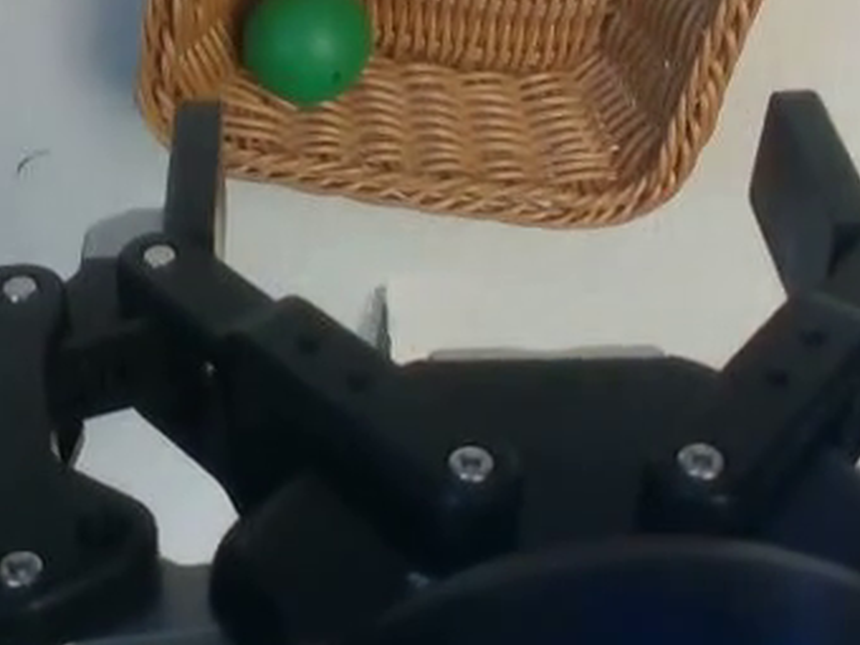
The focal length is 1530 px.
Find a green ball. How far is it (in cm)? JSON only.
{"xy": [307, 31], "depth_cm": 51.5}
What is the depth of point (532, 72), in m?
0.566
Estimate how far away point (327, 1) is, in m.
0.516
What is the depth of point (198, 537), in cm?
73.9
